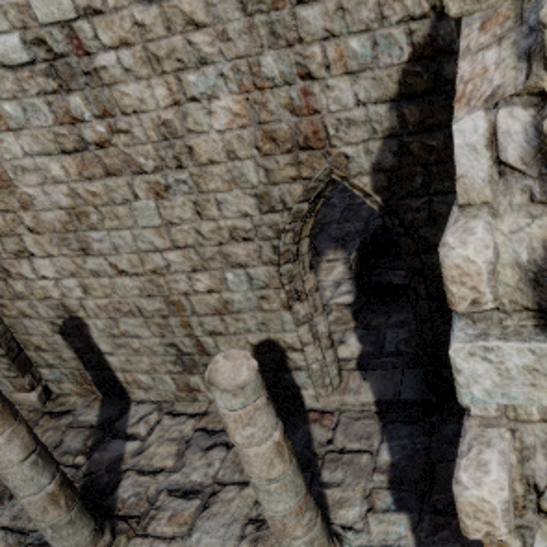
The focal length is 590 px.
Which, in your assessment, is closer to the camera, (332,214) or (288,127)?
(288,127)

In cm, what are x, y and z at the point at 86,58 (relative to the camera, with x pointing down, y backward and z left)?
(-275, -795, 228)

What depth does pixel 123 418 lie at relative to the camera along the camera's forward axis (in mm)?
11517

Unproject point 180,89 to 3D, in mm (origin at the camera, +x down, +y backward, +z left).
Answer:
(-2333, -7706, 1104)

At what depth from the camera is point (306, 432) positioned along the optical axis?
968cm

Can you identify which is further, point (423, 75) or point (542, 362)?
point (423, 75)

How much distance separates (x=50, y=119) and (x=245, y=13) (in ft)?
11.0

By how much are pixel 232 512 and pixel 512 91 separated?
308 inches

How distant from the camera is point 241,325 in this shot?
976cm

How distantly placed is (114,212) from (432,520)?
620 centimetres

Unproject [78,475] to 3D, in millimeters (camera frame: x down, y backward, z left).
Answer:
(3236, -10619, 3016)

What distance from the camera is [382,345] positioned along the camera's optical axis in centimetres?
1078

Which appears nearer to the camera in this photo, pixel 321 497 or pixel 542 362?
pixel 542 362

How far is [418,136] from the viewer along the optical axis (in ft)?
22.4

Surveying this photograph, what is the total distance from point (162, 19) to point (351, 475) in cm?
655

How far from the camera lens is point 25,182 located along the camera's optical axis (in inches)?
374

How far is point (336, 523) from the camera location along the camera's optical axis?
8.09 meters

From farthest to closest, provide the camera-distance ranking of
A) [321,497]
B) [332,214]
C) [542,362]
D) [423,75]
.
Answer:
[332,214]
[321,497]
[423,75]
[542,362]

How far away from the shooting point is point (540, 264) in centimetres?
249

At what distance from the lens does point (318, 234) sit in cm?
1502

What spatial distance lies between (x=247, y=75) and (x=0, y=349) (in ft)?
23.9

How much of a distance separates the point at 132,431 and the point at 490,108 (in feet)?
32.3

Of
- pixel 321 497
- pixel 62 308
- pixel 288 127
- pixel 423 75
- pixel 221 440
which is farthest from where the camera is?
pixel 62 308
